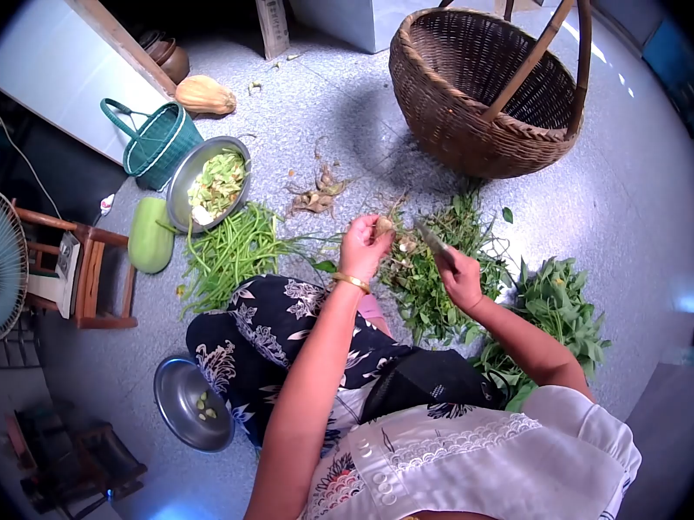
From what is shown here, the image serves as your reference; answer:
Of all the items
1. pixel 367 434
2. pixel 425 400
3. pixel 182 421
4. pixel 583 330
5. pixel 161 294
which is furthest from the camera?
pixel 161 294

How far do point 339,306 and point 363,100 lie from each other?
0.77 meters

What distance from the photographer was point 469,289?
381mm

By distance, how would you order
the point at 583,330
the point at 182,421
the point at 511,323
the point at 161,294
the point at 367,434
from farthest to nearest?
the point at 161,294 > the point at 182,421 > the point at 583,330 > the point at 511,323 > the point at 367,434

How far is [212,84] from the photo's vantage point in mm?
754

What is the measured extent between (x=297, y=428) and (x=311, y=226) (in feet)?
1.92

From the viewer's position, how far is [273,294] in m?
0.38

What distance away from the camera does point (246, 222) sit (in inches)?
28.90

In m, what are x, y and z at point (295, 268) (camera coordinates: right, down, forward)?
(-0.147, 0.024, 0.749)

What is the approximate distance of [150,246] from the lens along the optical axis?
26.65 inches

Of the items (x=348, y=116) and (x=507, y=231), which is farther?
(x=348, y=116)

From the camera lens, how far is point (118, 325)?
0.68m

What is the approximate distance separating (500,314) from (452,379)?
130mm

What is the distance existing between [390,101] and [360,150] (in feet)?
0.76

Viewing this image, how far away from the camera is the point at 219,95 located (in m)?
0.76

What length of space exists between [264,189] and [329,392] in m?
0.67

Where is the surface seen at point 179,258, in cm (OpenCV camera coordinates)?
(-58.4, -0.8, 79.9)

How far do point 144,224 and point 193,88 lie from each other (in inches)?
21.47

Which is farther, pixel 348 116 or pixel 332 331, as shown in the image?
pixel 348 116

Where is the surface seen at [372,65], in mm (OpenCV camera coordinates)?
(99, -750, 818)

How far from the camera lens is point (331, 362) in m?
0.32

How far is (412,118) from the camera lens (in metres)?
0.53

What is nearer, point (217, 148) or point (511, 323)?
point (511, 323)
